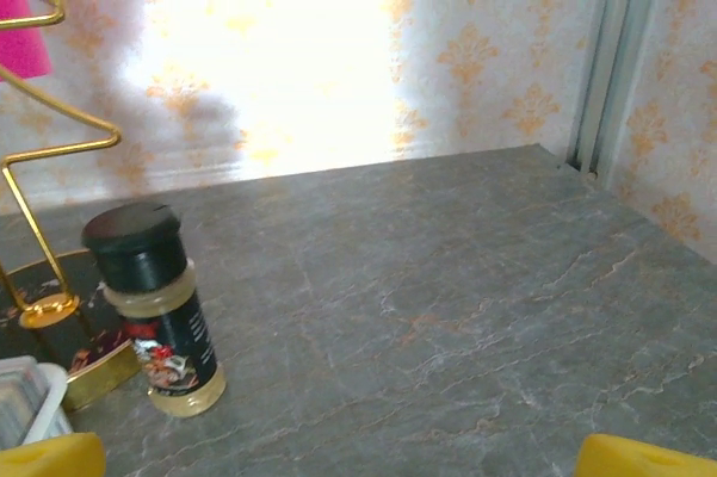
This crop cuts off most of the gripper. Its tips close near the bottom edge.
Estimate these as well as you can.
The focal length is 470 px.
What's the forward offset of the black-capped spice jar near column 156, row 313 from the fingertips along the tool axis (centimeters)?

11.0

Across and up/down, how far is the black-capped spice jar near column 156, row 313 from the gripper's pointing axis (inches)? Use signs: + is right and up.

[-3.2, -1.2]

